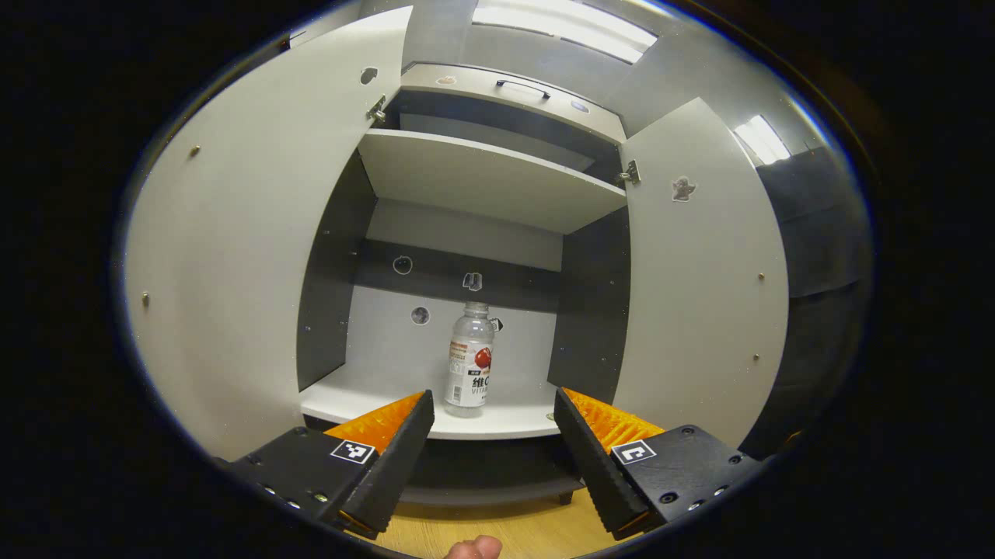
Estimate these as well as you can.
The bottle width? 2.4 inches
